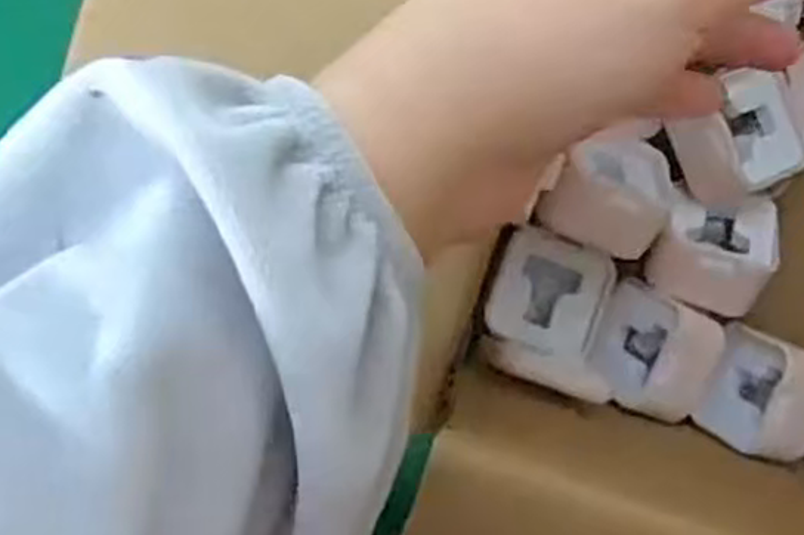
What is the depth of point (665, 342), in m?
0.480
